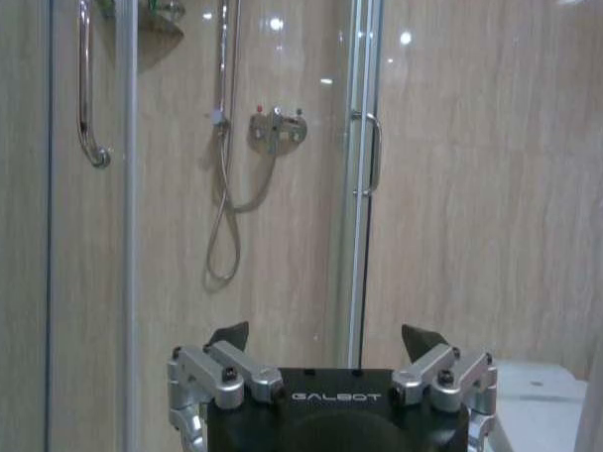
Camera distance of pixel column 302, row 295?
(A) 2.0 feet (B) 4.1 feet
B

Camera distance of pixel column 454, row 131?
(A) 4.1 feet (B) 2.5 feet
A

Camera distance of pixel column 272, row 393?
(A) 0.4 feet (B) 1.0 feet (C) 2.1 feet
A

Camera distance of pixel column 191, row 80?
(A) 4.0 feet (B) 1.1 feet (C) 7.5 feet (D) 2.1 feet
A

Camera distance of pixel column 51, row 418?
(A) 0.4 feet (B) 1.5 feet (C) 2.7 feet (D) 0.8 feet
B

Camera distance of pixel column 285, row 395?
(A) 1.0 feet (B) 0.2 feet (C) 0.1 feet (D) 0.4 feet
D

